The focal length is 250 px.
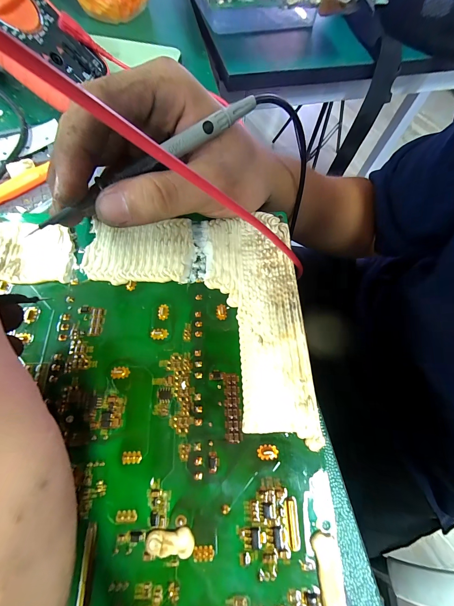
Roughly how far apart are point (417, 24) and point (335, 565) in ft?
2.156

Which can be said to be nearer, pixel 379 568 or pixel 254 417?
pixel 254 417

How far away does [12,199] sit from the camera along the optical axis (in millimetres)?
209

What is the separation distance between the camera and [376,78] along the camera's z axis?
13.76 inches

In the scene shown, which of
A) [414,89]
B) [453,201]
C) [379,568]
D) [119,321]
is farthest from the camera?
[414,89]

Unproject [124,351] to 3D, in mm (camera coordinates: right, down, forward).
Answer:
(-51, 24, 125)

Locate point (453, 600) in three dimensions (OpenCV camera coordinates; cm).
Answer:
(23.7, 31.0, 26.0)

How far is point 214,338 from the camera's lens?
0.130 m

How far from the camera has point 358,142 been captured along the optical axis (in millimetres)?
433

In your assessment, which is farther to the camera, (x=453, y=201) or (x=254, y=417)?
(x=453, y=201)

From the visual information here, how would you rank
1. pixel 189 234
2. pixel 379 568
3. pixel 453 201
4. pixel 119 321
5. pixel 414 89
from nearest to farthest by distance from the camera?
pixel 119 321, pixel 189 234, pixel 453 201, pixel 379 568, pixel 414 89

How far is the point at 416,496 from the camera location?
322mm

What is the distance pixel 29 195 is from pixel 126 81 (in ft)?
0.533

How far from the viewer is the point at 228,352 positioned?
0.417 feet

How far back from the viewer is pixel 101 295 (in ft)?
0.448

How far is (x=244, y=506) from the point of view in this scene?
0.103 meters

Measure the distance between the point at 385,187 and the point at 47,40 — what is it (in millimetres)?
352

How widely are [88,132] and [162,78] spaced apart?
1.65 inches

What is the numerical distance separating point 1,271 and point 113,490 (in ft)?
0.416

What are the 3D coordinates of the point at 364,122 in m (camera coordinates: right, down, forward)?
(0.220, -0.290, 0.400)

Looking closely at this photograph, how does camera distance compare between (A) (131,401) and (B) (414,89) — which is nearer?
(A) (131,401)

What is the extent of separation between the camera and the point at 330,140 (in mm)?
1382

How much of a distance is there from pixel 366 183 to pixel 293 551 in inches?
13.60
